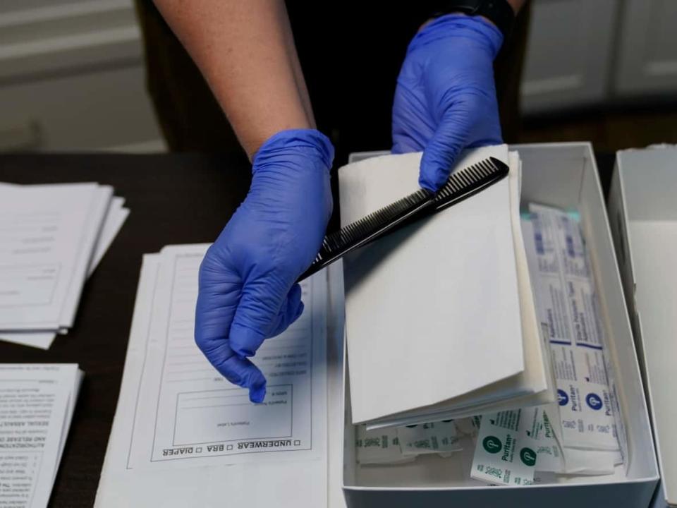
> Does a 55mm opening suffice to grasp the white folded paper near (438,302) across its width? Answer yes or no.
no
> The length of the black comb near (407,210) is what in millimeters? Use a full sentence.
The actual length of the black comb near (407,210) is close to 166mm.
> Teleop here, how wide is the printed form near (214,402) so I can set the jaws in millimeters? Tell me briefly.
Width-wise, the printed form near (214,402) comes in at 149mm.
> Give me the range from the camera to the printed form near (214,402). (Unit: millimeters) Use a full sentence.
Measured from the camera, the printed form near (214,402) is 833mm away.
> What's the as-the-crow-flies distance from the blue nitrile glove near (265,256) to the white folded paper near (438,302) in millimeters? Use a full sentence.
distance from the blue nitrile glove near (265,256) to the white folded paper near (438,302) is roughly 124mm
